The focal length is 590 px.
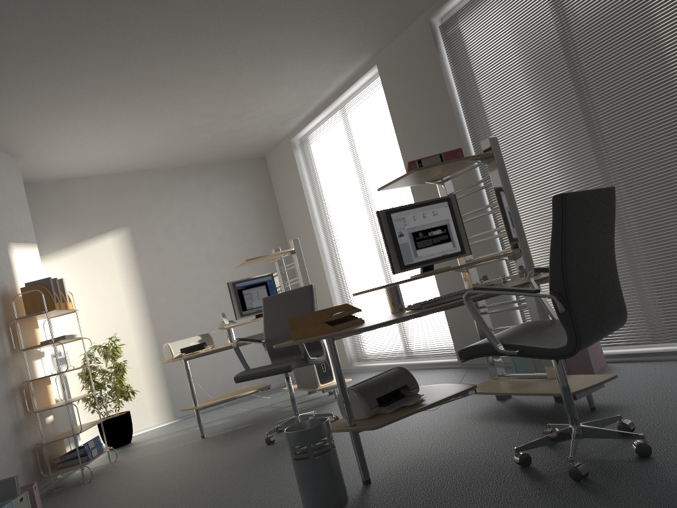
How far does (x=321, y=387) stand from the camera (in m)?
5.39

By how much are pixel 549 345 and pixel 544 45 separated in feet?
8.50

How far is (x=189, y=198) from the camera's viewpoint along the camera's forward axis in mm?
7329

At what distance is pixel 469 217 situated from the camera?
16.0 ft

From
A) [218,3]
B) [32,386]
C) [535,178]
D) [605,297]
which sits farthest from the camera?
[32,386]

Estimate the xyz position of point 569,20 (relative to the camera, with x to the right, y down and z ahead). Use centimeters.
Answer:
(151, -153, 384)

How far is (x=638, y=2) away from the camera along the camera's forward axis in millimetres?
3447

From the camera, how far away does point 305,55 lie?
5093mm

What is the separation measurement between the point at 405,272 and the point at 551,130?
219 cm

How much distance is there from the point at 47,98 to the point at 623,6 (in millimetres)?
4164

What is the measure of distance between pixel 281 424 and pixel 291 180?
3.82 meters

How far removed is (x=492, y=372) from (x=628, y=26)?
2261 mm

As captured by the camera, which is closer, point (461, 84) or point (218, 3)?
point (218, 3)

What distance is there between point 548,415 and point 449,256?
101cm

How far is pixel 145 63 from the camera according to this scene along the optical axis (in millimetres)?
4486

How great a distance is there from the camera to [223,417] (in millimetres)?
6053

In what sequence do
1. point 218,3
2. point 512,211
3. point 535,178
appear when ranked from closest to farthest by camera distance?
point 512,211
point 218,3
point 535,178

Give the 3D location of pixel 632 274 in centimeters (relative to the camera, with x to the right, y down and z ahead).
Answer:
(191, 14, 380)

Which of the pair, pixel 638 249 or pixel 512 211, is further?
pixel 638 249

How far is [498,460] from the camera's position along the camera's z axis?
263cm

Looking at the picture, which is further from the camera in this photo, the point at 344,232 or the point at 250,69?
the point at 344,232

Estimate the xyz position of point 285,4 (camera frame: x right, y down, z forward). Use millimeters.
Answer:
(-374, -1769, 4168)

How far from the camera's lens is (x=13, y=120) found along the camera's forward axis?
15.9 feet
